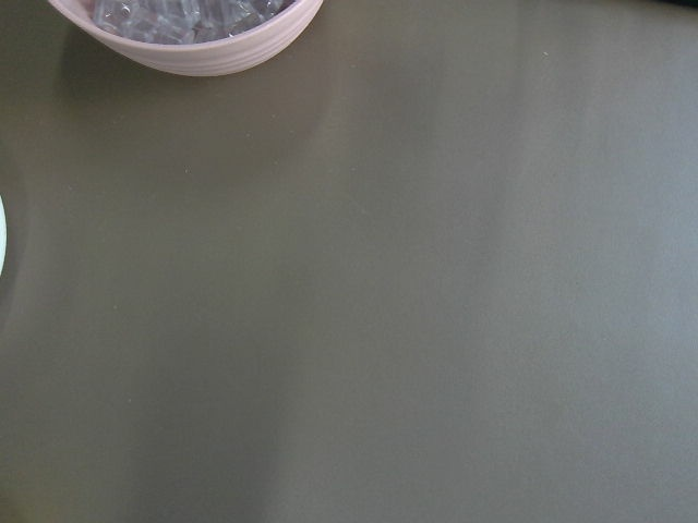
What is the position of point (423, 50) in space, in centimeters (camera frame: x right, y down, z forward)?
(5.5, -15.7, 37.9)

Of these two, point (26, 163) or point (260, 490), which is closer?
point (260, 490)

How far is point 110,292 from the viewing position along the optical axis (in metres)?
0.35

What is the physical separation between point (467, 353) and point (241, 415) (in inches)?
6.29

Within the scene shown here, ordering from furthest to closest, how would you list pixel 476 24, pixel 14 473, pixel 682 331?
1. pixel 476 24
2. pixel 682 331
3. pixel 14 473

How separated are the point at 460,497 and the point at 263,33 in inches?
12.55

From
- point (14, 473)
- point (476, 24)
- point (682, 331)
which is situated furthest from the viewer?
point (476, 24)

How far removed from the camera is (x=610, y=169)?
14.55 inches

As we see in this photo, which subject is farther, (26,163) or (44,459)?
(26,163)

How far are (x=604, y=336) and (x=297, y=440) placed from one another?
0.23m

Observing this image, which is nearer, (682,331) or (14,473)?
(14,473)

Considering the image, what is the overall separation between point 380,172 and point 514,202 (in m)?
0.10

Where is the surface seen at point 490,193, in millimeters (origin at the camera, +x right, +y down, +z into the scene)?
(101, -48, 365)

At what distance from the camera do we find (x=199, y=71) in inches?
12.79

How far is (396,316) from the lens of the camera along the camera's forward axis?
351mm

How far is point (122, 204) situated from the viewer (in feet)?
1.18

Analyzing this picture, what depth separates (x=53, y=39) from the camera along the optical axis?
37.4cm

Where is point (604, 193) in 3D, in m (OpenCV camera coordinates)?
(0.185, -0.048, 0.367)

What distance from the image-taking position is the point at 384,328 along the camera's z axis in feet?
1.15

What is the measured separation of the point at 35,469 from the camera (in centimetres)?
33.2

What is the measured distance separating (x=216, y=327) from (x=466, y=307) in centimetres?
17.4

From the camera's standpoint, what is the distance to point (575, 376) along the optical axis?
0.35 metres

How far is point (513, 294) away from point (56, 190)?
0.33m
